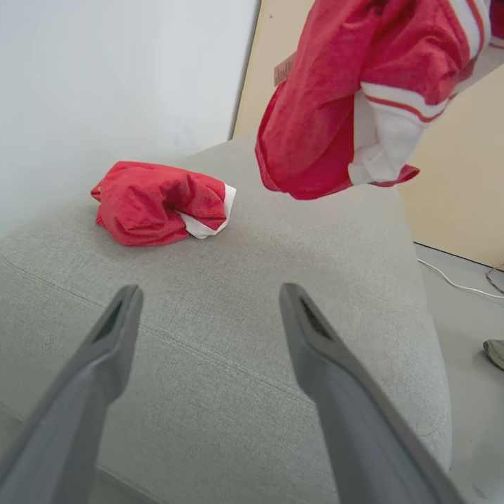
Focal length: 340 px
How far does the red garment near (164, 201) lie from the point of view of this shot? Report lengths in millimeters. Around 380 millimeters.
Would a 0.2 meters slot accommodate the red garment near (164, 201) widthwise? Yes.
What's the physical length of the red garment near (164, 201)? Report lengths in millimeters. Around 152 millimeters.
